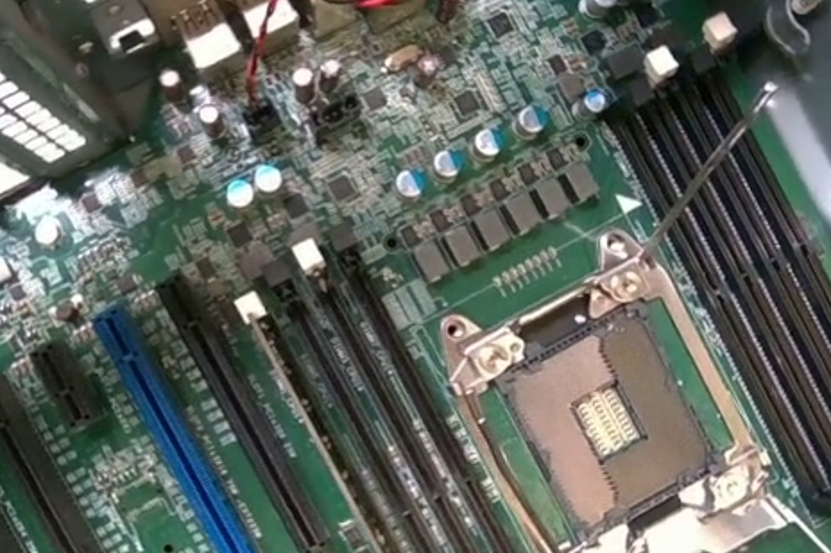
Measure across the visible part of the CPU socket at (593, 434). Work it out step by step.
True size ≈ 7.8 cm
Endpoints: (498, 484), (719, 369)
Size in the image = sqrt((719 - 498)^2 + (484 - 369)^2) = 249 px
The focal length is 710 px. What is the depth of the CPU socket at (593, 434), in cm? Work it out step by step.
Distance = focal length * true size / size in the image = 710 * 7.8 / 249 = 22.2 cm
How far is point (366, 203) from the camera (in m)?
0.214
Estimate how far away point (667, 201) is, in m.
0.214
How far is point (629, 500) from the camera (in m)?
0.215
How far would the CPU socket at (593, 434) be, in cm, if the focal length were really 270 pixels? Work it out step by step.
Distance = focal length * true size / size in the image = 270 * 7.8 / 249 = 8.5 cm
